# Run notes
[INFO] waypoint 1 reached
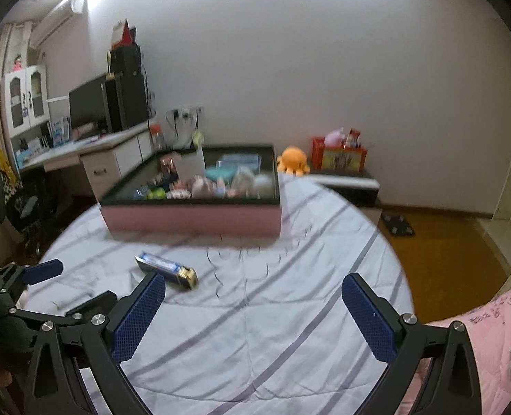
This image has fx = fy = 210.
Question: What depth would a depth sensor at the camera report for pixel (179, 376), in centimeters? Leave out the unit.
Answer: 12.1

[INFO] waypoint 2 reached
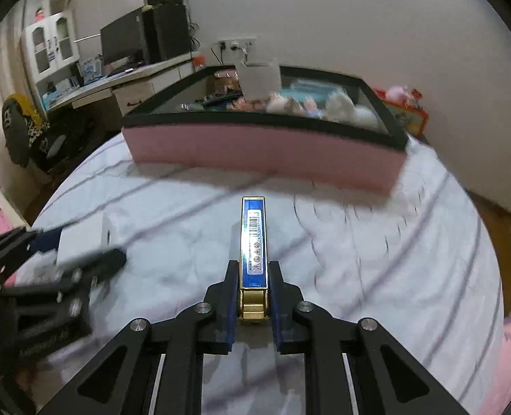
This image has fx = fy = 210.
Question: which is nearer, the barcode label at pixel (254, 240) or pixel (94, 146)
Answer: barcode label at pixel (254, 240)

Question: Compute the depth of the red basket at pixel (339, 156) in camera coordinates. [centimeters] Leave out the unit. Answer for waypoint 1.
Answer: 116.0

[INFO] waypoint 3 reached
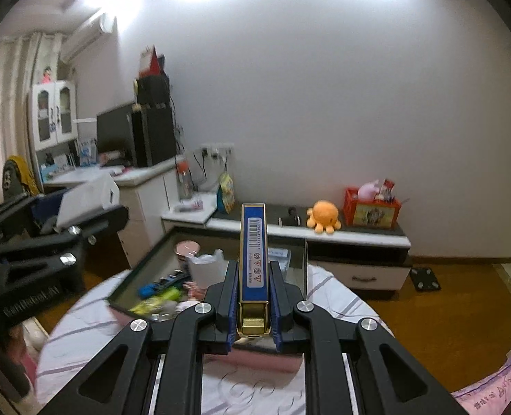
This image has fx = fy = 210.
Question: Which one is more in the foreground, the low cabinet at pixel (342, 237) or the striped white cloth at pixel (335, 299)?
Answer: striped white cloth

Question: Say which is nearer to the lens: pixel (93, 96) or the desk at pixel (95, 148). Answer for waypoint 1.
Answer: desk at pixel (95, 148)

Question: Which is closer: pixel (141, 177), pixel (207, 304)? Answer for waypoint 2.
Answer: pixel (207, 304)

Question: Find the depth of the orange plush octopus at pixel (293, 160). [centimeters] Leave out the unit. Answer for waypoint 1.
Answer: 112.0

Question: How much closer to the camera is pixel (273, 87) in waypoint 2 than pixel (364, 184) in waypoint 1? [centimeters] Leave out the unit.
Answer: 85.2

